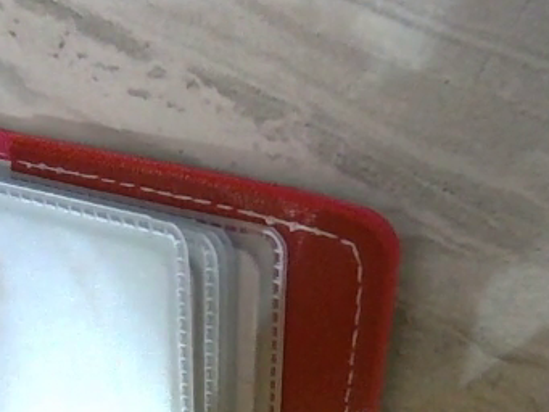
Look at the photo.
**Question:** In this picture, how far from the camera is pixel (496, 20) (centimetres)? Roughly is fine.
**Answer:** ~7 cm

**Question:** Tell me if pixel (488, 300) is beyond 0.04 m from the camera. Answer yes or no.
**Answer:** yes

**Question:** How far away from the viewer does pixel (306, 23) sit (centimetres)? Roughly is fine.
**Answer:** ~7 cm

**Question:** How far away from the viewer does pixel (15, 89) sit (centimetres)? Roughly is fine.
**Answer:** ~9 cm

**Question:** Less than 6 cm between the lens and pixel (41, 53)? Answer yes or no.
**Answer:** no

